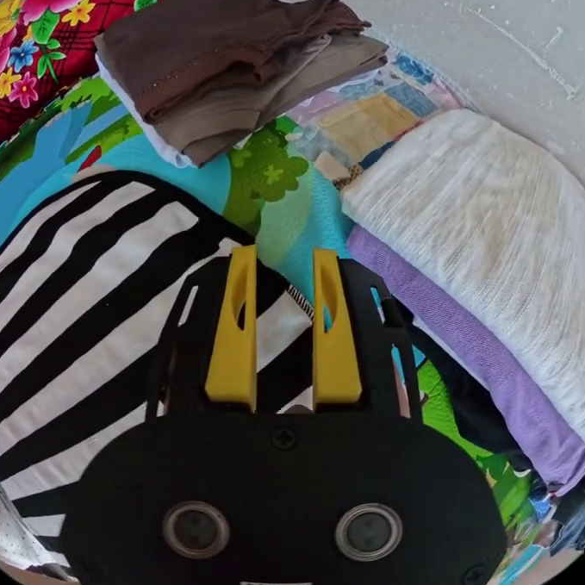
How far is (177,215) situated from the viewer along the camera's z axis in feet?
0.723

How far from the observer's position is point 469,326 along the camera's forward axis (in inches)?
6.09

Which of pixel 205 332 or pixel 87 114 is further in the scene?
pixel 87 114

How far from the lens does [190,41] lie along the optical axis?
166 millimetres

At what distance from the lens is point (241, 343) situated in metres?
0.075

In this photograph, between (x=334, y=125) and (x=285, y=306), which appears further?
(x=334, y=125)

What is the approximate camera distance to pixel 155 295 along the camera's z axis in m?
0.207

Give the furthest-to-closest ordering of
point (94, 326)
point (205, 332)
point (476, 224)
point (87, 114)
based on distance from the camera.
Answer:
point (87, 114), point (94, 326), point (476, 224), point (205, 332)

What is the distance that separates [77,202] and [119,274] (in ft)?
0.443

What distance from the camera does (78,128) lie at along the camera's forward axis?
244 mm

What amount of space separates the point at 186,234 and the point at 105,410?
20.0 cm

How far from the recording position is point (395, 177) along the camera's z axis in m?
0.165

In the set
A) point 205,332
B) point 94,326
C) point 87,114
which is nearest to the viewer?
point 205,332

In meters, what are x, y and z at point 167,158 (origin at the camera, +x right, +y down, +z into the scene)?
(-0.143, -0.148, 0.222)

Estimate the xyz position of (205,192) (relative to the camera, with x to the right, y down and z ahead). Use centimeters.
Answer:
(-9.4, -10.5, 23.4)

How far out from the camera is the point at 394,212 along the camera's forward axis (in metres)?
0.161

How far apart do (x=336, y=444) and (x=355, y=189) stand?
17.3 cm

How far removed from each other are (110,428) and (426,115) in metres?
0.576

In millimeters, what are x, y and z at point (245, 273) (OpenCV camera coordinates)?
(-20, -8, 98)

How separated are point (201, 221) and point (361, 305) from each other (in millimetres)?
192

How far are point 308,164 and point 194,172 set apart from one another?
131 millimetres

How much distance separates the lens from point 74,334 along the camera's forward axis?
0.197 meters

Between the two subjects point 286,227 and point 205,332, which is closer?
point 205,332
